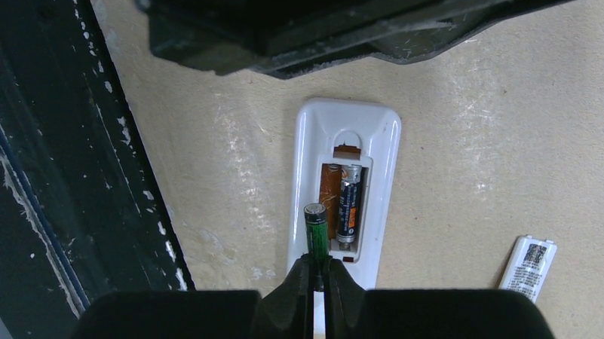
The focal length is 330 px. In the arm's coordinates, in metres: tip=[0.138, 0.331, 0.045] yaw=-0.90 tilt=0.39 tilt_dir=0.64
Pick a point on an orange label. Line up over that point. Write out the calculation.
Orange label: at (351, 215)
Where the gripper would land: (321, 205)
Offset right in the picture ≈ 0.015 m
Offset up in the picture ≈ -0.005 m
Picture right, in the arm's axes = (cos(yaw), sin(yaw)) = (cos(-0.90), sin(-0.90)) = (0.622, -0.783)
Picture up, in the arm's axes = (-sin(yaw), cos(yaw)) = (0.783, 0.622)
Move = offset right × picture right + offset up × picture up = 0.015 × (0.622, -0.783) + (-0.005) × (0.783, 0.622) = (0.005, -0.015) m
Target = tip + move = (0.138, 0.331) + (0.005, -0.015) = (0.143, 0.316) m
Distance to move = √(0.005² + (-0.015)²) = 0.016 m
Lined up to begin with (within 0.02 m)? 0.016 < 0.02, so yes
